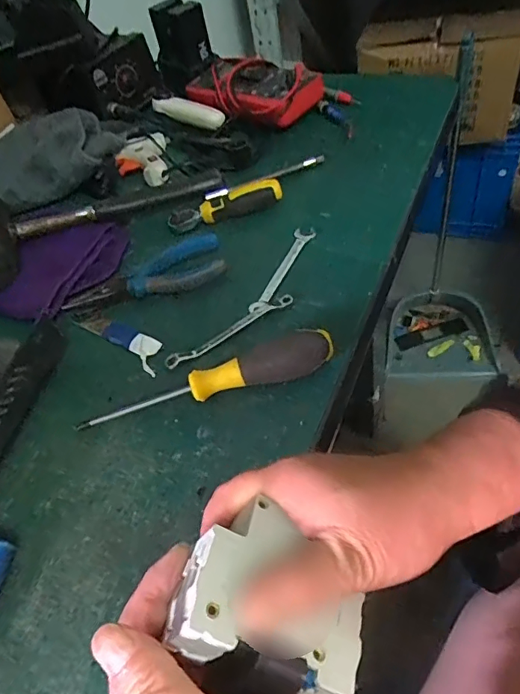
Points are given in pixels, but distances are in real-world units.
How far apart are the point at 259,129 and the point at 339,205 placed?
186mm

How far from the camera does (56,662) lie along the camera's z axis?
290 millimetres

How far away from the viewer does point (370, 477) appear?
0.221 metres

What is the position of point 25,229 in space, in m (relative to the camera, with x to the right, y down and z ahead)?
(-0.241, -0.120, 0.501)

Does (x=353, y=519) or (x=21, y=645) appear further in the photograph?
(x=21, y=645)

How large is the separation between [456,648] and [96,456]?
0.293 m

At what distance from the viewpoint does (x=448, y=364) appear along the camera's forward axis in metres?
1.315

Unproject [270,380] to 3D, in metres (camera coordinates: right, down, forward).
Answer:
(0.008, 0.025, 0.373)

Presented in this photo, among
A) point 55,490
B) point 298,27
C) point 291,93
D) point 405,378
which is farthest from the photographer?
point 298,27

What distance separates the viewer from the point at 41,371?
409 millimetres

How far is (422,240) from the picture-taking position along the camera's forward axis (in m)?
1.690

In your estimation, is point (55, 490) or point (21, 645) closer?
point (21, 645)

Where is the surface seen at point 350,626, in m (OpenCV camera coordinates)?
(0.039, 0.119, 0.210)

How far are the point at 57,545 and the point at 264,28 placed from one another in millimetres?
1566

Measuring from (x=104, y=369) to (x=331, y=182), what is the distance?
31.4cm

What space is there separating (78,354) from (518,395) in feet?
1.153

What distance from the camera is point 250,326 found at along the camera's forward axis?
42.3cm

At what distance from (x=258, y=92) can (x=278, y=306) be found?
1.169ft

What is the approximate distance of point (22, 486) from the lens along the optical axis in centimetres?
36.7

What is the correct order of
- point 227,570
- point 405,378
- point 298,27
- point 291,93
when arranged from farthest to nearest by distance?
point 298,27 > point 405,378 > point 291,93 > point 227,570

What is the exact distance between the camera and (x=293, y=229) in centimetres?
49.8

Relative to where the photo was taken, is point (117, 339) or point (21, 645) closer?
point (21, 645)

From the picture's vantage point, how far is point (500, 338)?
4.639 ft
